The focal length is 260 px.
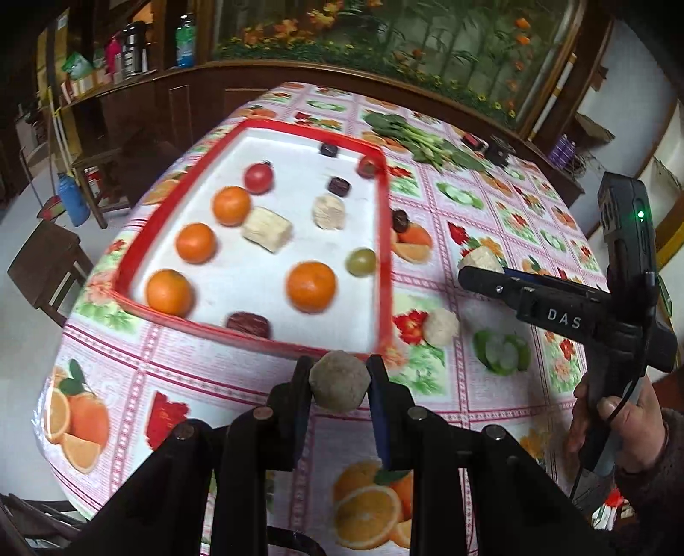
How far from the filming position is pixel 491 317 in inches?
9.28

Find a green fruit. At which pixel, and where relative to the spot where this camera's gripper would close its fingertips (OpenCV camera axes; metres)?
(361, 261), offset (0.018, -0.061, 0.080)

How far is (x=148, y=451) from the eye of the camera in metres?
0.112

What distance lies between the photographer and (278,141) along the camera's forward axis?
318 mm

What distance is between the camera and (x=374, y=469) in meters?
0.140

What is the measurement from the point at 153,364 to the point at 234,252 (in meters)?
0.111

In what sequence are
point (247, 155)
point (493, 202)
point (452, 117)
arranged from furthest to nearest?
point (452, 117)
point (493, 202)
point (247, 155)

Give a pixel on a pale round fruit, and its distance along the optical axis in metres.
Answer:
(441, 327), 0.191 metres

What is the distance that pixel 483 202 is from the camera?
35.8cm

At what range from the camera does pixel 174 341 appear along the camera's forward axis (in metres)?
0.159

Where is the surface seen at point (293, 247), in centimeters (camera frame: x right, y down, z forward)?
(-3.9, -4.0, 22.2)

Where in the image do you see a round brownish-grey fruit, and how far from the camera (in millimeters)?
(339,381), 98 millimeters

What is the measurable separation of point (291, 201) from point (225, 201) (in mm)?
77

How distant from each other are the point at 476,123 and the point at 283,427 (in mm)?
1553

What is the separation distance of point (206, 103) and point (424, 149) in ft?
4.154

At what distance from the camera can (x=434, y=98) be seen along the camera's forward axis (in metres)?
0.956

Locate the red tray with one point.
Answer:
(387,256)

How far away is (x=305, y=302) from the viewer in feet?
0.569

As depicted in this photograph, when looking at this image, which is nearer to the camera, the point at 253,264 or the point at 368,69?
the point at 253,264

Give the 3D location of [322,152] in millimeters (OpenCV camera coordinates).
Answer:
(-21, -191, 316)

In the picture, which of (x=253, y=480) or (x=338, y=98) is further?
(x=338, y=98)
